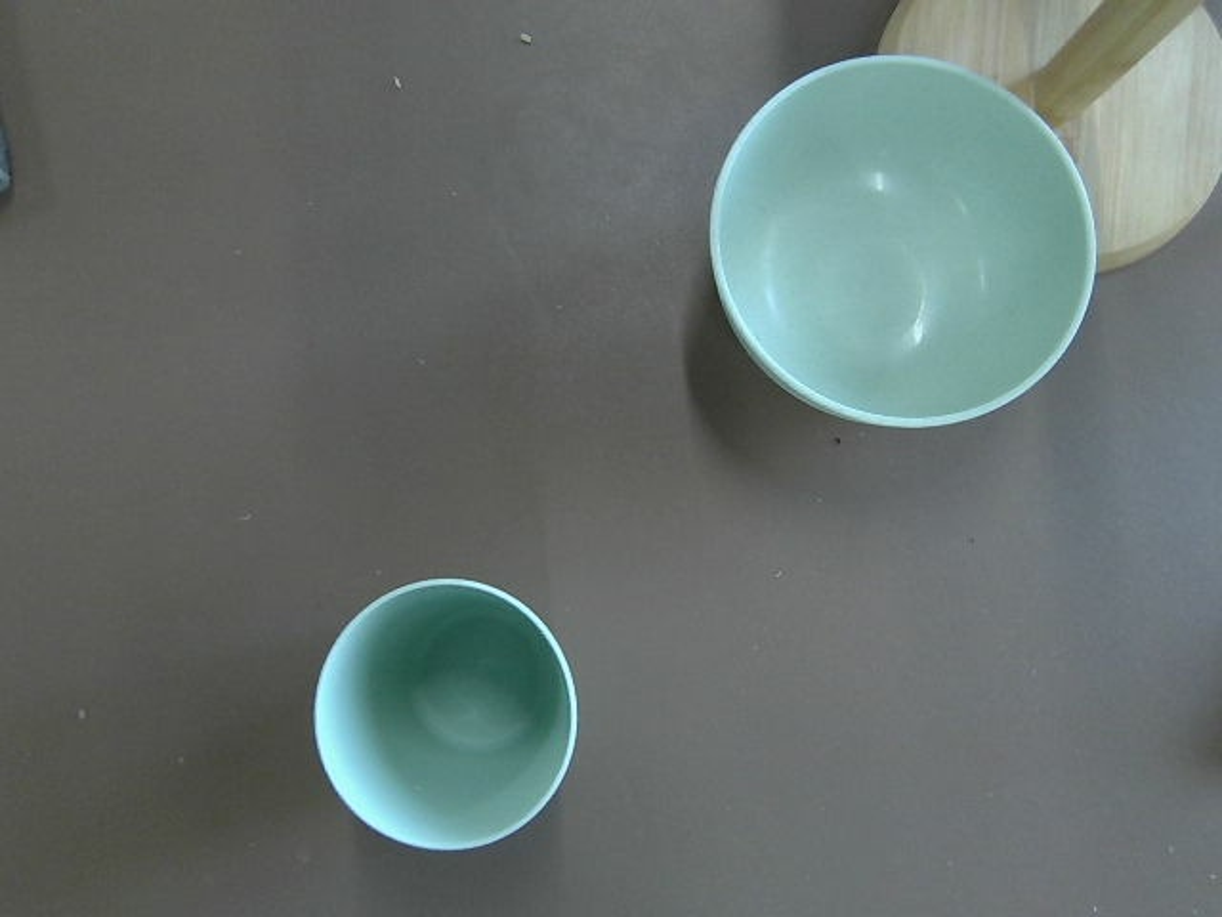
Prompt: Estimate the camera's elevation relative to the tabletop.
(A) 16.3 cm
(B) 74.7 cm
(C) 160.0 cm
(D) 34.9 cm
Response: (D) 34.9 cm

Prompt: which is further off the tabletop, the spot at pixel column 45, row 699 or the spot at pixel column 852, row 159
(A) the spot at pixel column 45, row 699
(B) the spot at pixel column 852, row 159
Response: (B) the spot at pixel column 852, row 159

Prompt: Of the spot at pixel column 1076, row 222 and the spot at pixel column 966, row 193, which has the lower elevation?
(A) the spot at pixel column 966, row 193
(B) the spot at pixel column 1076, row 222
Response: (A) the spot at pixel column 966, row 193

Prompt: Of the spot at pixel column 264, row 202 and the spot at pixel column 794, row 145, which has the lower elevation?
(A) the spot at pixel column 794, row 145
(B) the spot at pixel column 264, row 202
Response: (B) the spot at pixel column 264, row 202

